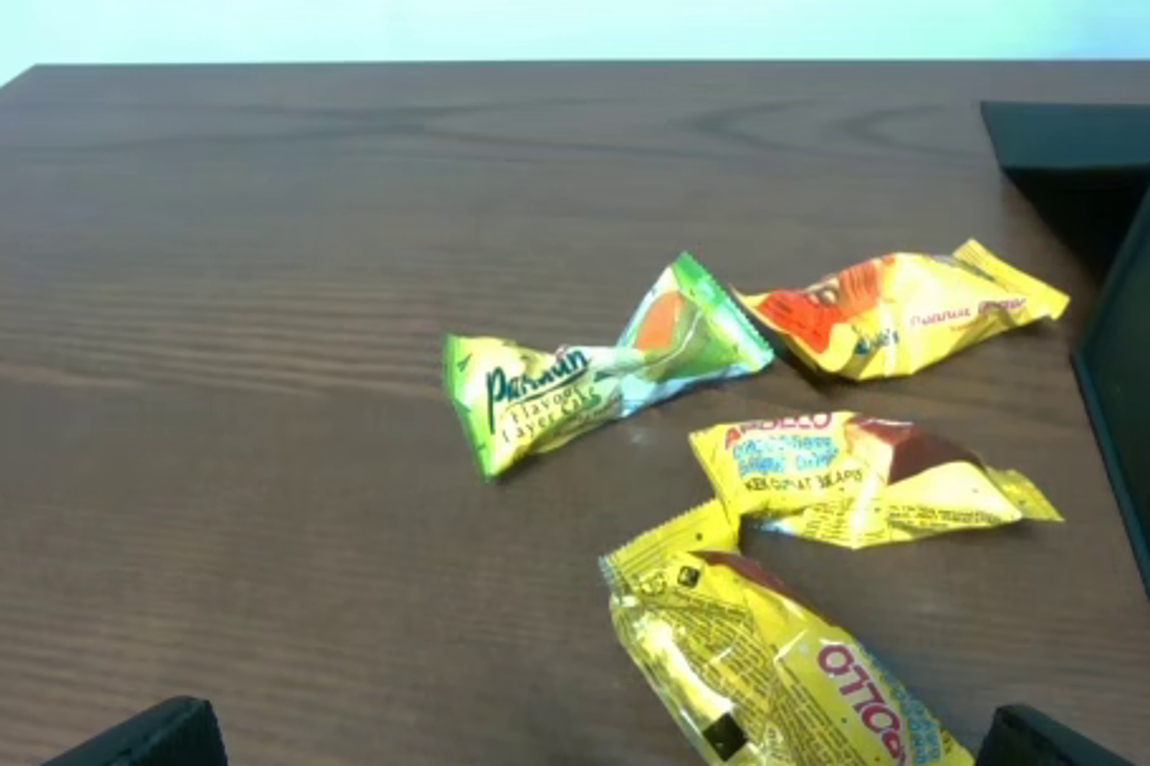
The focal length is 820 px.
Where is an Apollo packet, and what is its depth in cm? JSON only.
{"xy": [842, 479], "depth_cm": 26.5}
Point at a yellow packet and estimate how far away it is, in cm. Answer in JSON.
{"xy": [830, 749], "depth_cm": 20.0}
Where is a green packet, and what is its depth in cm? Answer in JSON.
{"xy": [532, 395], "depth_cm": 29.3}
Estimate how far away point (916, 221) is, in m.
0.405
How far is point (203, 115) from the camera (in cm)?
55.0
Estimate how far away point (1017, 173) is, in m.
0.429
